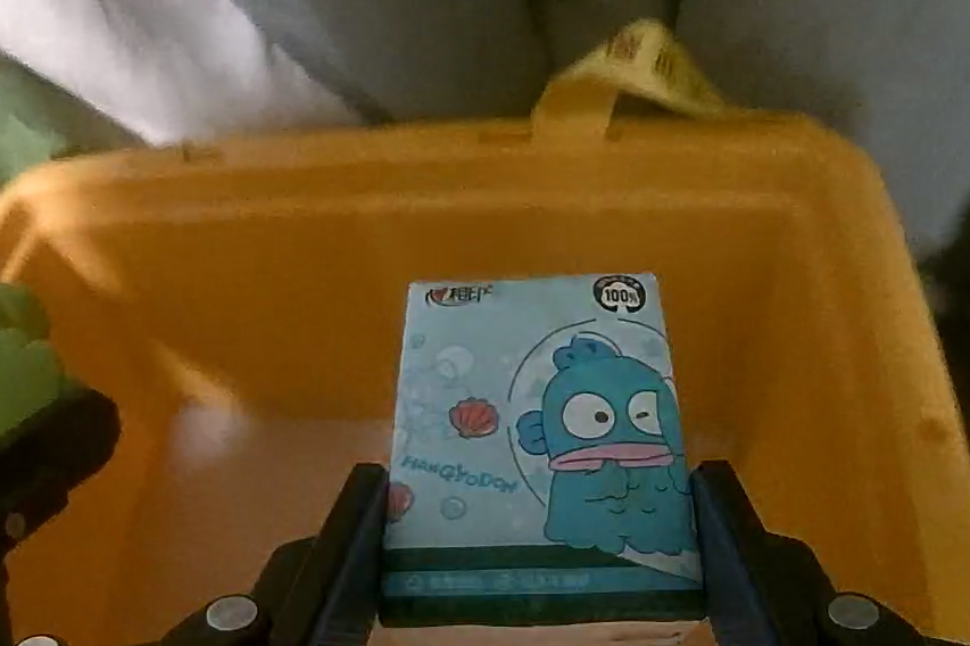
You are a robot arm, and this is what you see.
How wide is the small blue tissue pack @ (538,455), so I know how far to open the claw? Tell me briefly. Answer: Best guess: 4.7 cm.
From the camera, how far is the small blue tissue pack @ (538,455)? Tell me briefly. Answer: 11.0 cm or so.
